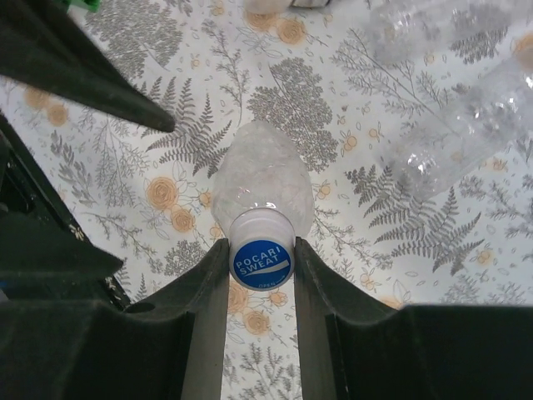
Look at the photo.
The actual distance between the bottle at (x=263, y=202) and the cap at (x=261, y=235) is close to three centimetres.
